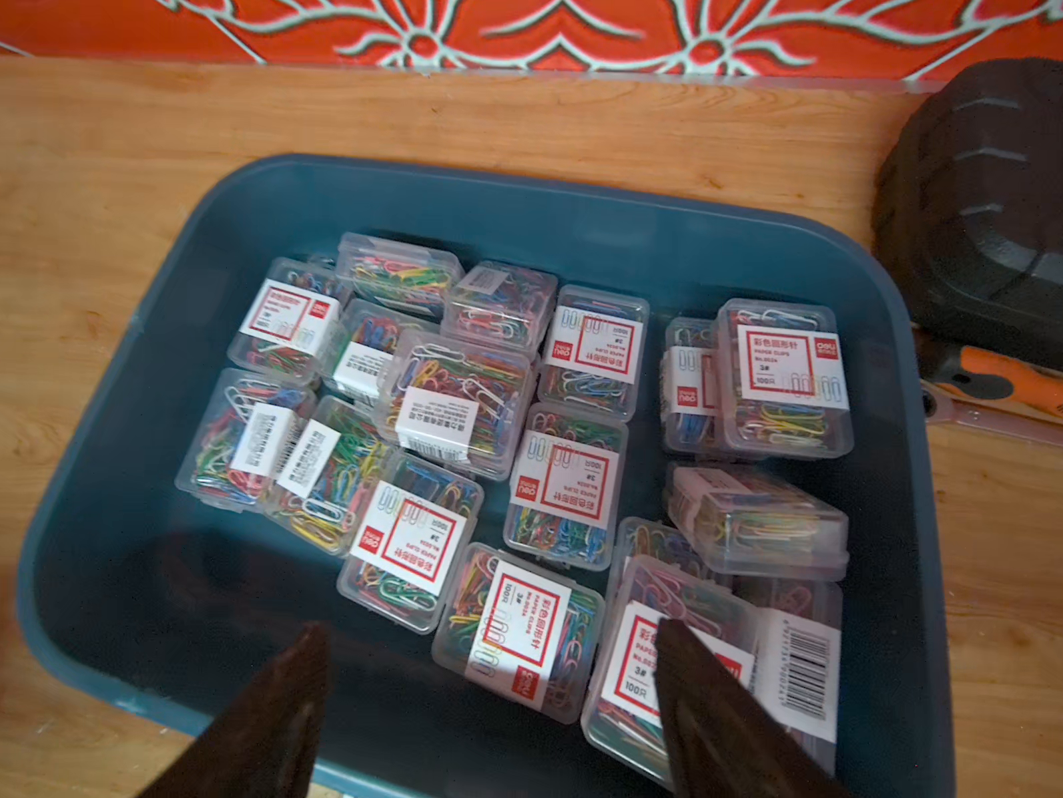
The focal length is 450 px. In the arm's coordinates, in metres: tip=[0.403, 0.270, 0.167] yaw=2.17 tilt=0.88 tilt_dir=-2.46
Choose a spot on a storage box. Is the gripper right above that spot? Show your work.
Storage box: at (492, 208)
Where the gripper would land: (523, 623)
Gap right in the picture ~ -0.012 m
Gap up in the picture ~ 0.197 m
Picture right, in the arm's axes = (cos(yaw), sin(yaw)) = (cos(2.17), sin(2.17)) = (-0.564, 0.826)
Picture up, in the arm's axes = (-sin(yaw), cos(yaw)) = (-0.826, -0.564)
Move = gap right * picture right + gap up * picture up = -0.012 * (-0.564, 0.826) + 0.197 * (-0.826, -0.564) = (-0.156, -0.121) m
Target = tip + move = (0.403, 0.270) + (-0.156, -0.121) = (0.247, 0.149) m
Length of the move = sqrt((-0.156)**2 + (-0.121)**2) = 0.197 m
Lined up (within 0.02 m)? 0.197 >= 0.02, so no
